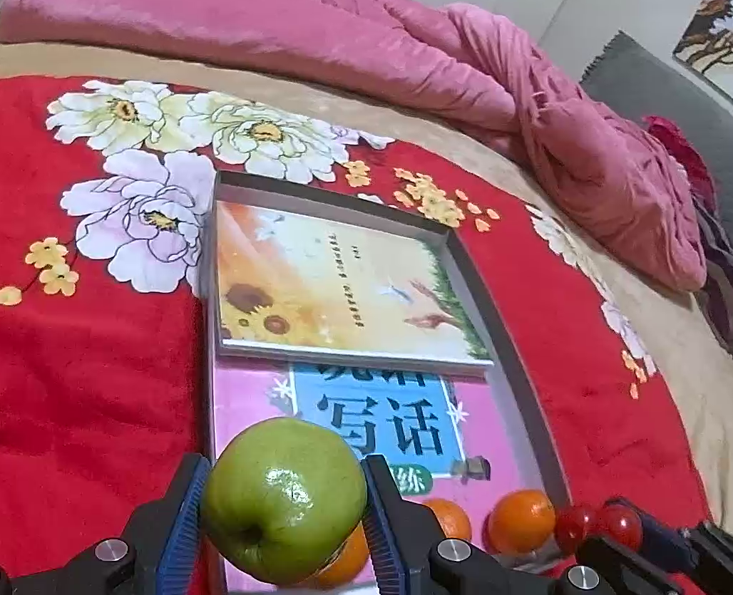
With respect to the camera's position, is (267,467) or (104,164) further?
(104,164)

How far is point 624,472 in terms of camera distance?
342 millimetres

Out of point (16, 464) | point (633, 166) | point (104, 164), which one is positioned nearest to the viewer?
point (16, 464)

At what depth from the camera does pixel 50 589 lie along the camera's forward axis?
52 mm

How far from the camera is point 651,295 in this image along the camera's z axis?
71.7 centimetres

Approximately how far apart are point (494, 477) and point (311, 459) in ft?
0.73

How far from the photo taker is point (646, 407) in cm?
41.2

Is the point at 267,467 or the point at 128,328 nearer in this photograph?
the point at 267,467

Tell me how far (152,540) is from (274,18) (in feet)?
2.34

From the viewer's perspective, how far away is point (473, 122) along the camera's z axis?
0.78m

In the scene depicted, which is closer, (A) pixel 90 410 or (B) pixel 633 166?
(A) pixel 90 410

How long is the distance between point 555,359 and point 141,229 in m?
0.37

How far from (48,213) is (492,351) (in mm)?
343

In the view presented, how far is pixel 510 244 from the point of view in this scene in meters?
0.48

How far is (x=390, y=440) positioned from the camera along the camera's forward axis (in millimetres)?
251

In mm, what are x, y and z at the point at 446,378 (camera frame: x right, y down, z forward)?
(59, 57, 310)

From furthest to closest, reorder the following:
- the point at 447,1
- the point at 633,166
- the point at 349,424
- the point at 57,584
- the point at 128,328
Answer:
the point at 447,1 → the point at 633,166 → the point at 349,424 → the point at 128,328 → the point at 57,584

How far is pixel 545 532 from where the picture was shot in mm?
217

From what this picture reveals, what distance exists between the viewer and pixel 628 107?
5.431 ft

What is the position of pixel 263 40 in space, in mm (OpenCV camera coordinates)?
(-132, -384, 560)

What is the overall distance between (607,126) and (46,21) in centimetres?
88.5

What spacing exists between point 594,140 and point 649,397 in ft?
1.35

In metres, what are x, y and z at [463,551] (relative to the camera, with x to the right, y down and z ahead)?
(0.021, 0.049, 0.075)
